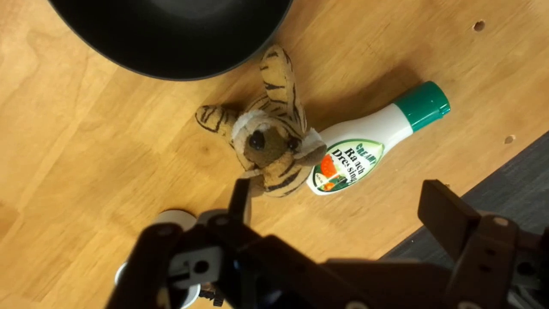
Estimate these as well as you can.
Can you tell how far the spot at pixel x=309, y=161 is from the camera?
0.20 m
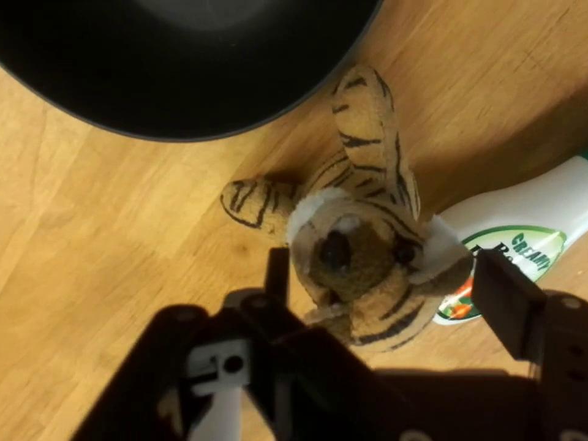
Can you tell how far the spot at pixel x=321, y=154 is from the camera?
0.25 m
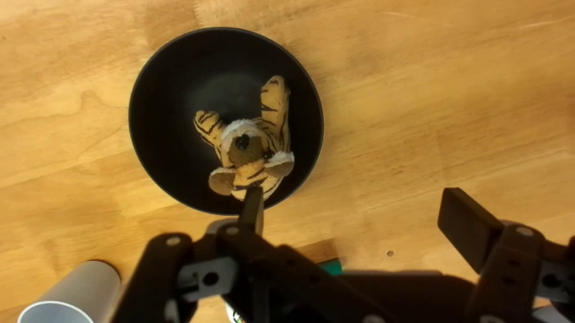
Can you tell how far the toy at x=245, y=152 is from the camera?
0.29 m
